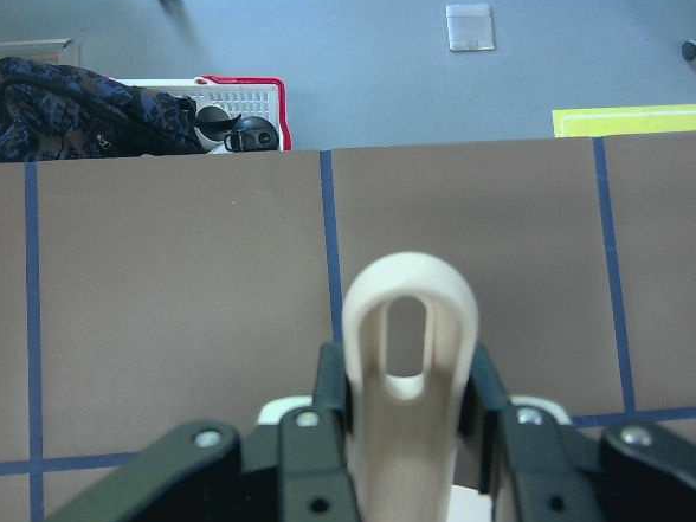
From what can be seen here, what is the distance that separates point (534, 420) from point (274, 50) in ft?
4.50

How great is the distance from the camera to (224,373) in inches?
16.65

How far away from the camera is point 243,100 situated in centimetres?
110.0

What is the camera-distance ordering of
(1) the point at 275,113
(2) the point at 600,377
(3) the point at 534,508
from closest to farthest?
(3) the point at 534,508
(2) the point at 600,377
(1) the point at 275,113

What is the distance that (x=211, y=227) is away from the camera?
0.44m

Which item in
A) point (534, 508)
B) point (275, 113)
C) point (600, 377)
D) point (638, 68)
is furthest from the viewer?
point (638, 68)

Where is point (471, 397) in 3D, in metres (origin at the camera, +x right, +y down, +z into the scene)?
(0.030, 0.033, 0.131)

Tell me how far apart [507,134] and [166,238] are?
43.47 inches

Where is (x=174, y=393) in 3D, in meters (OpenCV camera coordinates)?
(-0.131, 0.100, 0.419)

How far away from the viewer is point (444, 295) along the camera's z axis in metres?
0.12

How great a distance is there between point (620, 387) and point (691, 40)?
4.516 ft

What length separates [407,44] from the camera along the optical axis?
4.491 feet

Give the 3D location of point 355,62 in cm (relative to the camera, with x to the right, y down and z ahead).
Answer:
(1.9, -49.5, 135.3)

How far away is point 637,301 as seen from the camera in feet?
1.46

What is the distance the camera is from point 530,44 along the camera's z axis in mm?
1390

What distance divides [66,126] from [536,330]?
79.8cm

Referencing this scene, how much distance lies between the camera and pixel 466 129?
1.35 metres

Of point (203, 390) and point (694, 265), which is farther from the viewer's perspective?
point (694, 265)

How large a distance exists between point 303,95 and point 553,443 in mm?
1318

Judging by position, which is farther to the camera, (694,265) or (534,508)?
(694,265)

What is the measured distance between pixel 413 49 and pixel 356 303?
4.471 ft

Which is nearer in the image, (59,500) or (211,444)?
(211,444)

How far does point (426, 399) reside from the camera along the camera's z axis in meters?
0.15
